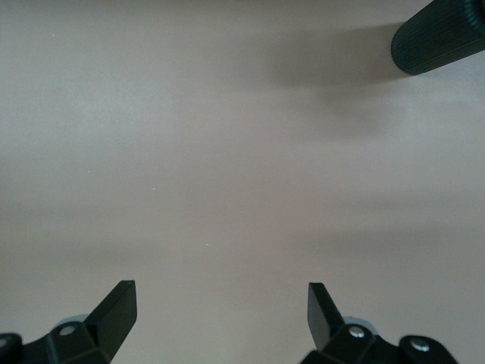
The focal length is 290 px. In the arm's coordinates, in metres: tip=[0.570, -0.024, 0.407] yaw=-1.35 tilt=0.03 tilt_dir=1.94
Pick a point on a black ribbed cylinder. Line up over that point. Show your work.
Black ribbed cylinder: at (445, 33)
Where the gripper would land: (243, 188)
Error right in the picture ~ 0.272 m
Error up in the picture ~ 0.224 m
Picture right, in the arm's axes = (cos(yaw), sin(yaw)) = (cos(-1.35), sin(-1.35)) = (0.219, -0.976)
Picture up, in the arm's axes = (-sin(yaw), cos(yaw)) = (0.976, 0.219)
Move = error right * picture right + error up * picture up = 0.272 * (0.219, -0.976) + 0.224 * (0.976, 0.219) = (0.278, -0.216) m
New position = tip + move = (0.570, -0.024) + (0.278, -0.216) = (0.848, -0.240) m
Length of the move = sqrt(0.278**2 + (-0.216)**2) = 0.352 m
Lined up before the move (within 0.02 m)? 0.352 >= 0.02, so no
